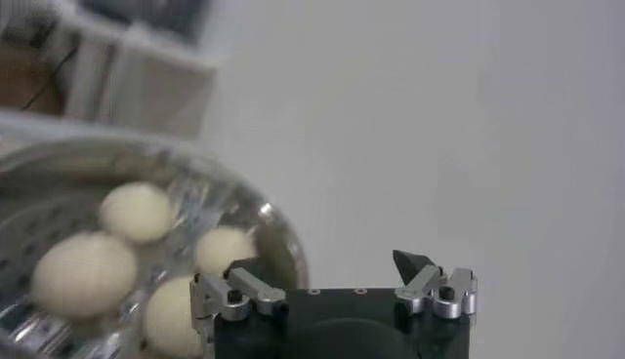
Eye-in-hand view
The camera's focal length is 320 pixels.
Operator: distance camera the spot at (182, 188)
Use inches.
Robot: 16.9 inches
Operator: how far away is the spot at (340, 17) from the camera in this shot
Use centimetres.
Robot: 66.9 centimetres
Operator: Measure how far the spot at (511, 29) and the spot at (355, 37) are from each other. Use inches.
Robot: 10.8 inches
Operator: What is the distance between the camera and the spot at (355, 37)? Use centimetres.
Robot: 64.2 centimetres
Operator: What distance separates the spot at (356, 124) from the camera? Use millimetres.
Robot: 627 millimetres
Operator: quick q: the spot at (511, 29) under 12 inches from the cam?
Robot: No
